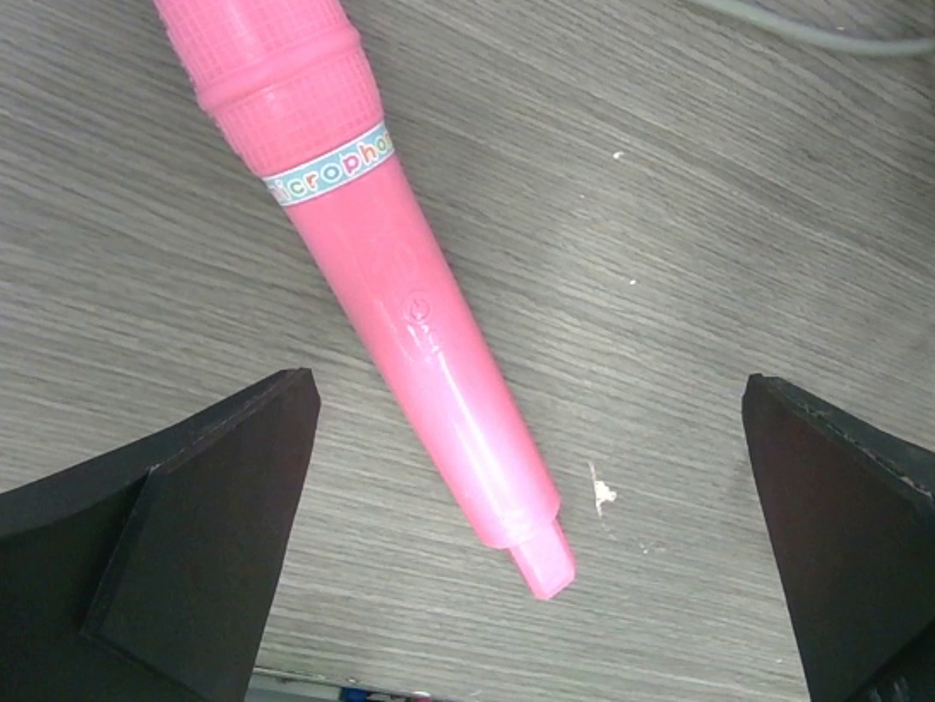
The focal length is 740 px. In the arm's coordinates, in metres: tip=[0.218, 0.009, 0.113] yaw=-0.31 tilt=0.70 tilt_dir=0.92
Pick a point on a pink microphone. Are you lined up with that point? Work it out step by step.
Pink microphone: pixel (381, 291)
Spot straight below the gripper: (460, 299)
Error right in the image ≈ -0.023 m
Error up in the image ≈ 0.005 m
Image right, in the arm's axes = (cos(yaw), sin(yaw)) = (cos(-0.31), sin(-0.31)) = (0.952, -0.305)
Image up, in the arm's axes = (-sin(yaw), cos(yaw)) = (0.305, 0.952)
Move = error right × image right + error up × image up = -0.023 × (0.952, -0.305) + 0.005 × (0.305, 0.952) = (-0.020, 0.012) m
New position = tip + move = (0.218, 0.009) + (-0.020, 0.012) = (0.198, 0.021) m
Length of the move = √((-0.020)² + 0.012²) = 0.023 m
Lined up (within 0.02 m)? 0.023 ≥ 0.02, so no
